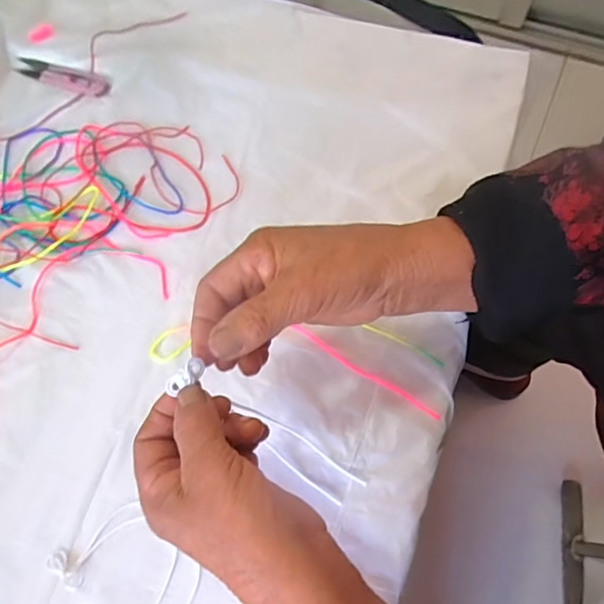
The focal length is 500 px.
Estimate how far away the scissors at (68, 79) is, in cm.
47.8
